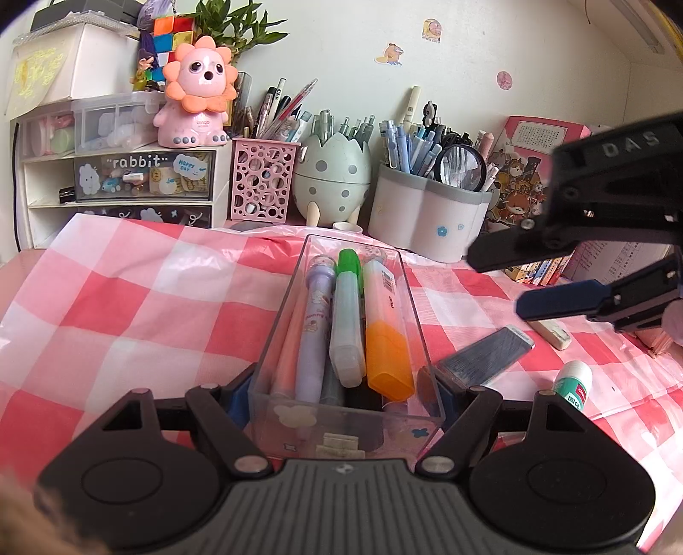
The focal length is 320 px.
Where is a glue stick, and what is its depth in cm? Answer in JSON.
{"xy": [574, 382], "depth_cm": 16.0}
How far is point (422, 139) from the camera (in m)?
0.301
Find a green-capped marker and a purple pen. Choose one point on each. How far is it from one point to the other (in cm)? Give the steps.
Green-capped marker: pixel (347, 316), depth ≈ 15.9 cm
Purple pen: pixel (313, 332), depth ≈ 15.7 cm
Gap in the image plane ≈ 1.8 cm
Depth gap = 15.9 - 15.7 = 0.2 cm
Total distance = √(gap in the image plane² + depth gap²) = √(1.8² + 0.2²) = 1.8 cm
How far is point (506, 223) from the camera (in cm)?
37.4
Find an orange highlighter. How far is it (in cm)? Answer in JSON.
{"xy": [387, 332], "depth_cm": 15.8}
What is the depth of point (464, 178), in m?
0.324
